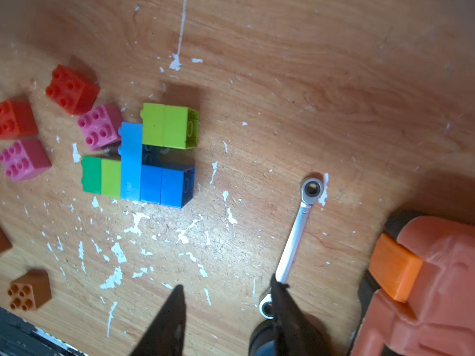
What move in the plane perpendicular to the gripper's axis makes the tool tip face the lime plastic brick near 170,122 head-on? Left: 50 millimetres; up: 48 millimetres.
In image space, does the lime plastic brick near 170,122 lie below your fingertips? No.
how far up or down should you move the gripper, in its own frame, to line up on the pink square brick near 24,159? Up: 8 millimetres.
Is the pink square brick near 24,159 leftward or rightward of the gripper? Left.
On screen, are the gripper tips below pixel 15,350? No.
